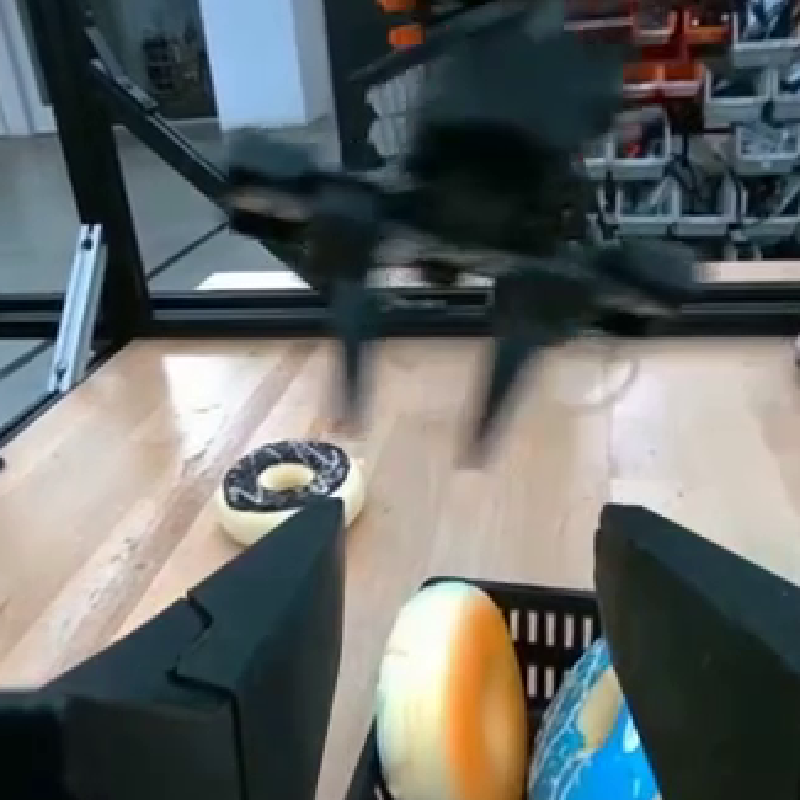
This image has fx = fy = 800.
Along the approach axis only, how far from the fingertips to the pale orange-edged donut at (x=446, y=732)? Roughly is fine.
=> about 9 centimeters
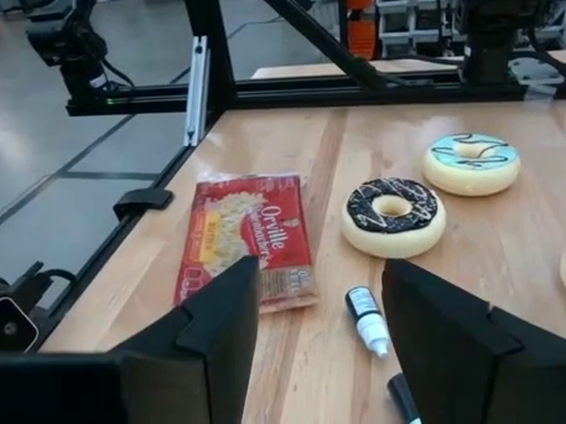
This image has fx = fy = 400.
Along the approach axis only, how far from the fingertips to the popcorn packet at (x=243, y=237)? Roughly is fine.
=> about 21 centimeters
